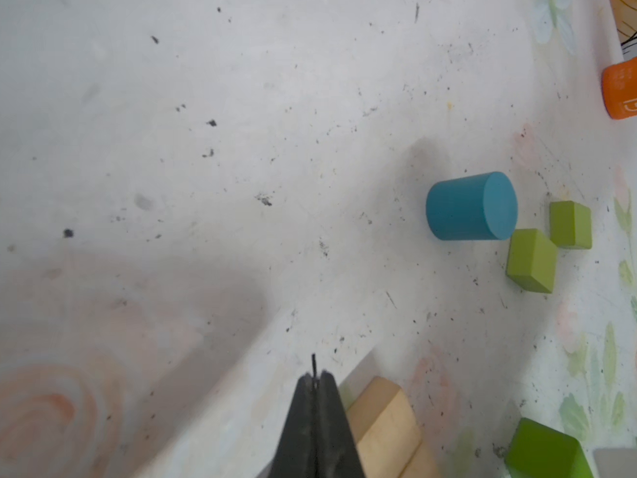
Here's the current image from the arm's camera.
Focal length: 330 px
Need depth of the spot at (510, 313) from the camera.
Answer:
211 mm
In three-dimensional space, how far apart are the spot at (221, 291) and the spot at (350, 172)?
Answer:
70 mm
Camera-to-spot at (228, 283) range?
Answer:
112 mm
how far away is the spot at (628, 358) from the camera in this shot
Answer:
323 mm
Out of the spot at (221, 291) and the spot at (406, 246), which is closer in?
Answer:
The spot at (221, 291)
